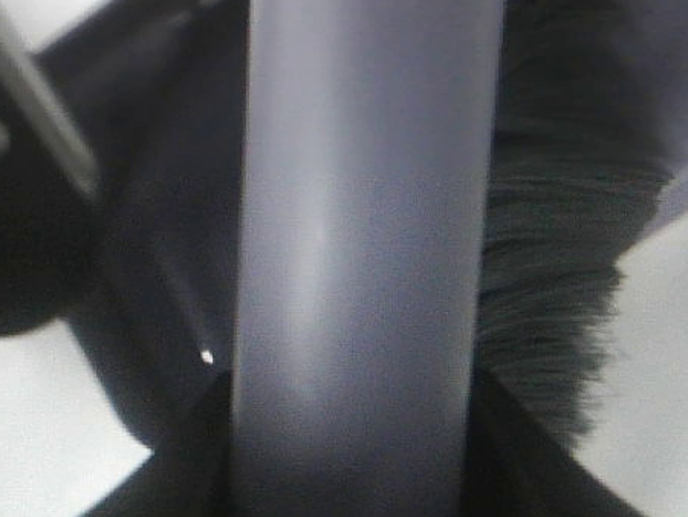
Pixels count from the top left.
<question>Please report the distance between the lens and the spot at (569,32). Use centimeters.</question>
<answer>15.8</answer>
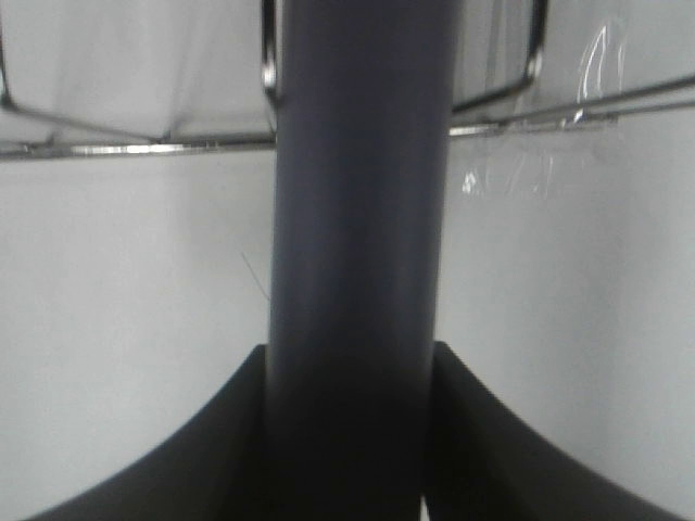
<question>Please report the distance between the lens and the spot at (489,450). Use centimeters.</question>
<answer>7.7</answer>
